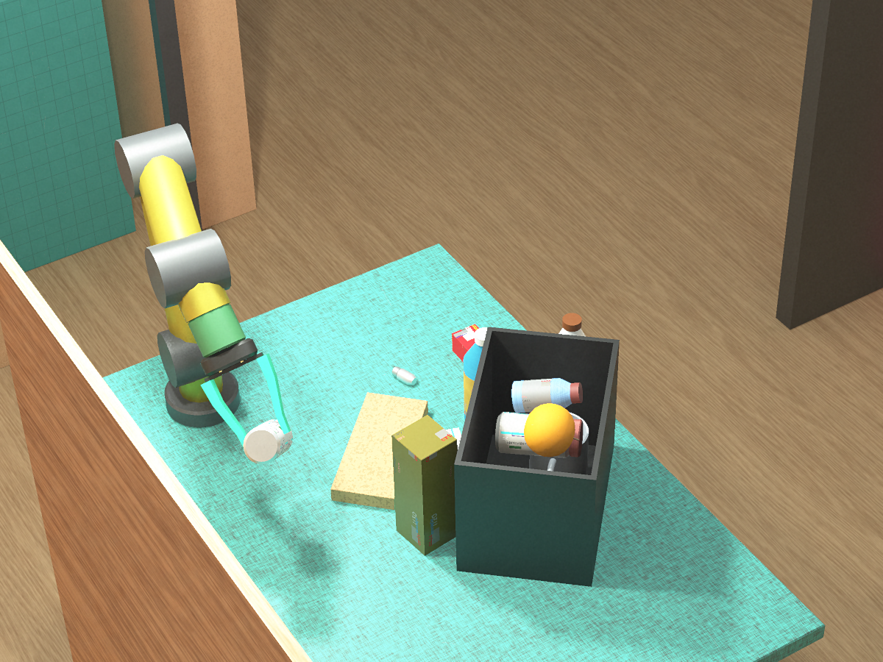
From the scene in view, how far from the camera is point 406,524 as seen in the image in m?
3.001

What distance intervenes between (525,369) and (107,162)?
204.3cm

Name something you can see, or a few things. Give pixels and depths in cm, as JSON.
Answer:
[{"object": "bottle", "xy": [544, 393], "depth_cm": 296.3}, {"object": "plug", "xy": [404, 376], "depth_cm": 327.6}]

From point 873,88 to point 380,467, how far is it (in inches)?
69.43

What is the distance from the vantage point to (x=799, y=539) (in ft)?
13.728

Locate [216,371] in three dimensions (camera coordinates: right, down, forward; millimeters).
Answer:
(-321, 58, 2882)

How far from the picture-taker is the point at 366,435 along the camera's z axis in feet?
10.367

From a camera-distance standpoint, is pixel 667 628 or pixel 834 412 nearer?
pixel 667 628

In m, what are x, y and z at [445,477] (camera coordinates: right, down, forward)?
(0.006, 0.212, 2.928)

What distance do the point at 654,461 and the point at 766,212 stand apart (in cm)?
200.8

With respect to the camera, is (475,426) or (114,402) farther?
(475,426)

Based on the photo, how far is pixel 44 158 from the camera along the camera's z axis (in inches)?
186.62

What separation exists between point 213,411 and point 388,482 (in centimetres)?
32.2

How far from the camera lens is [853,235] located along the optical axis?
4.603 meters

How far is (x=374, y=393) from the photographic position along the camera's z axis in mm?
3233

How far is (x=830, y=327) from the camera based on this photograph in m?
4.689

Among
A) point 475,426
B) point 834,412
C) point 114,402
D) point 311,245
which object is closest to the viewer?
point 114,402

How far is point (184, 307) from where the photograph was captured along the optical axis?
287.6 centimetres
